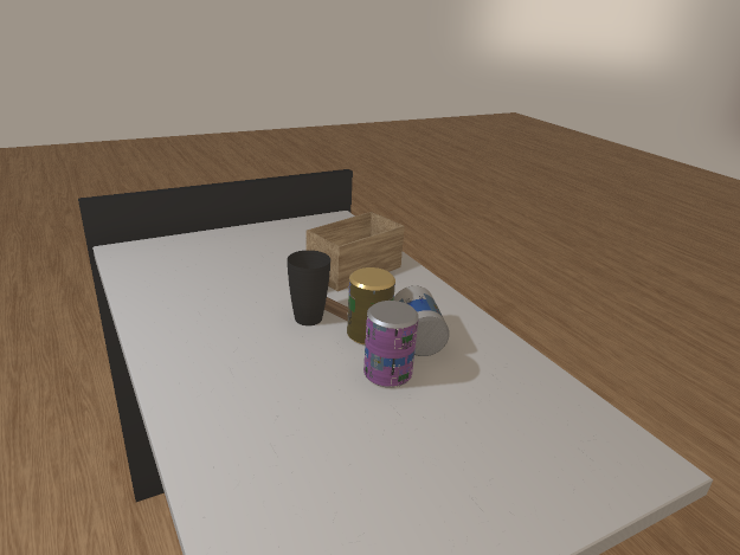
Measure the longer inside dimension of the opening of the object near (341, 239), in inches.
6.6
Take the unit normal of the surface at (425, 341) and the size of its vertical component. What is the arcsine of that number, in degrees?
0
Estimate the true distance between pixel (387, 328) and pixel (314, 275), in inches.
7.5
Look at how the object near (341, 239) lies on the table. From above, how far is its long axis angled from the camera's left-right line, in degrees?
43
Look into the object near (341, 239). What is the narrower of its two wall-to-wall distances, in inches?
3.6
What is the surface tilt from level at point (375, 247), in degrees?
90
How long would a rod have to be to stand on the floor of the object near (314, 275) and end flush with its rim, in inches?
4.4
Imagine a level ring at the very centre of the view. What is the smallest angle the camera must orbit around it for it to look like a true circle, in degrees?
63
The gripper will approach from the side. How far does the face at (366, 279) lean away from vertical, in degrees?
89
